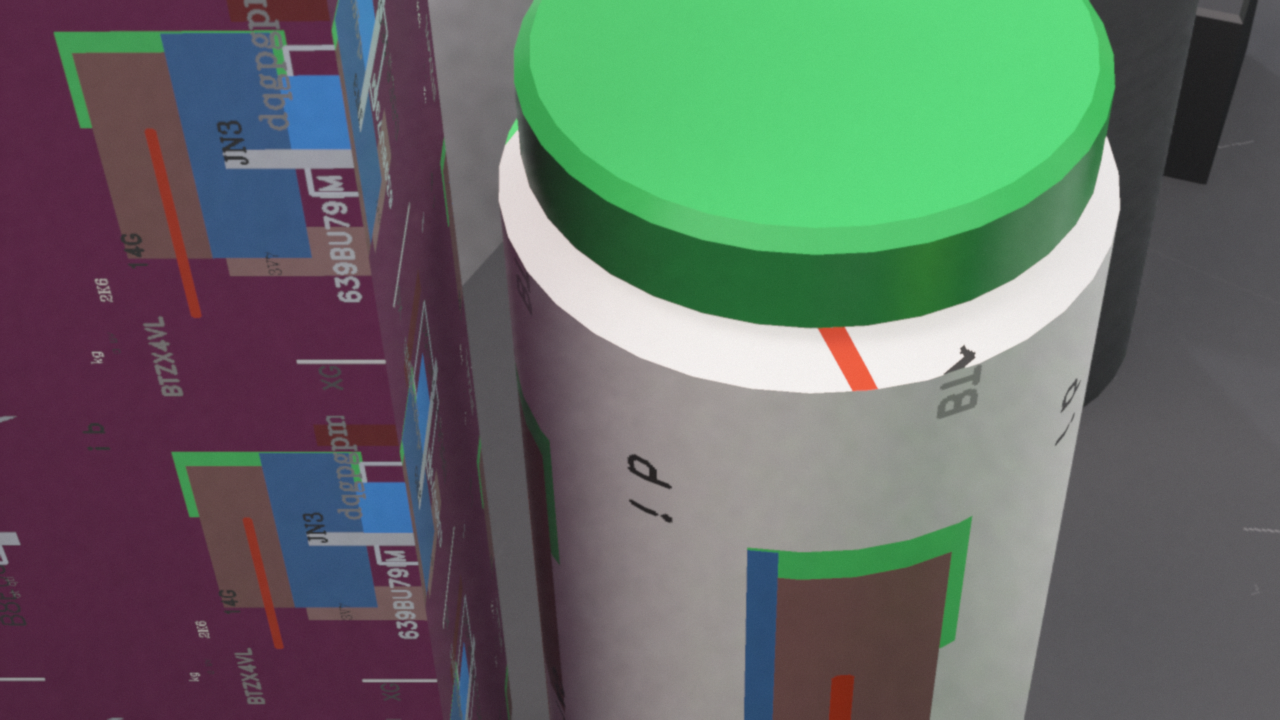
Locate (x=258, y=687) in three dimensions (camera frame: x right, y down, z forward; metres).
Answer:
(-0.048, 0.041, 0.259)

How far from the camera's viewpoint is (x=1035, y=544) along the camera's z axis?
0.888 ft

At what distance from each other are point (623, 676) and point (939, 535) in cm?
5.4

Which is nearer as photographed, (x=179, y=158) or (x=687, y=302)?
(x=179, y=158)

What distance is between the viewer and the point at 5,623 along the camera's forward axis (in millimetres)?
251

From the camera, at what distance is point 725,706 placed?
27.4cm

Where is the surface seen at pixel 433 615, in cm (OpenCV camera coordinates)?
(-2.6, 3.2, 25.4)

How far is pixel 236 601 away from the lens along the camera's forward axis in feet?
0.809

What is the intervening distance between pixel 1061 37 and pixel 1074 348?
0.037 m

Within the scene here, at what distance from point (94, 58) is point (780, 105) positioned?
0.079m

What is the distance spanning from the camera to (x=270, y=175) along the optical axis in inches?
7.81

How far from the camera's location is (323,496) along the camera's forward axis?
0.762 feet

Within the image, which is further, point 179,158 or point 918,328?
point 918,328

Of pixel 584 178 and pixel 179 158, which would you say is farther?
pixel 584 178

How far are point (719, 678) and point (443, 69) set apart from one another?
165 millimetres

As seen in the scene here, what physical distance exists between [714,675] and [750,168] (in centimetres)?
7.7

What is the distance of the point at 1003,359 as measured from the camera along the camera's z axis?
0.764 ft

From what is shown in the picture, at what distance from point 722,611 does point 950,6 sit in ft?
0.262

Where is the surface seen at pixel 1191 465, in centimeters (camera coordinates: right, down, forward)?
(10.5, 2.0, 39.1)

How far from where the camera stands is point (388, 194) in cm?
21.9

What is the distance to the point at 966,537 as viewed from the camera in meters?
0.254
